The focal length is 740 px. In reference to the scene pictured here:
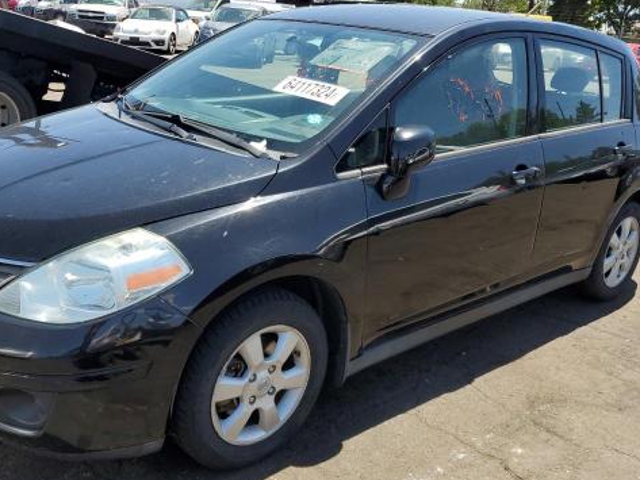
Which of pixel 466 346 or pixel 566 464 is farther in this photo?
pixel 466 346

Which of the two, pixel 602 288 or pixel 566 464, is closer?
pixel 566 464

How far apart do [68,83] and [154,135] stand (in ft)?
16.5

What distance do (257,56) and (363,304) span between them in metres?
1.42

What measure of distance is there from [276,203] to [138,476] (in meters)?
1.14

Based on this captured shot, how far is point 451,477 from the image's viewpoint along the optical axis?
2981 mm

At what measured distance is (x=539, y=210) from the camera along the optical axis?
151 inches

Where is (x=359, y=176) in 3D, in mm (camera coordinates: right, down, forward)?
(157, -256, 2980)

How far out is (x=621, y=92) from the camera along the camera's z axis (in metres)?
4.61

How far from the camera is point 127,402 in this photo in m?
2.38

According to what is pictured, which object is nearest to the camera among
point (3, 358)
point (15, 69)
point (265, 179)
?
point (3, 358)

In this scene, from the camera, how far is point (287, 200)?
275 cm

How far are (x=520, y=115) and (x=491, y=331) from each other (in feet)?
4.33

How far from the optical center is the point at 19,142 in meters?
3.16

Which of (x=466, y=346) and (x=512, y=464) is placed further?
(x=466, y=346)

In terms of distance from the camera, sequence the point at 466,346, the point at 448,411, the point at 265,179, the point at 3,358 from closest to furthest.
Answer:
the point at 3,358
the point at 265,179
the point at 448,411
the point at 466,346

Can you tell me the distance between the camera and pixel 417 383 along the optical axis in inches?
145

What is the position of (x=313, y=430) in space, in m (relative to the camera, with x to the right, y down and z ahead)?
(-0.03, 0.82, 3.18)

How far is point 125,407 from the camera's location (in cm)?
239

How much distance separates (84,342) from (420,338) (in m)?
1.67

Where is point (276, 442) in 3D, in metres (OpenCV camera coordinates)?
(-0.17, 0.79, 2.91)

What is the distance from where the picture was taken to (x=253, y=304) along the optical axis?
2628 millimetres

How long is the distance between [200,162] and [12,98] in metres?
4.94
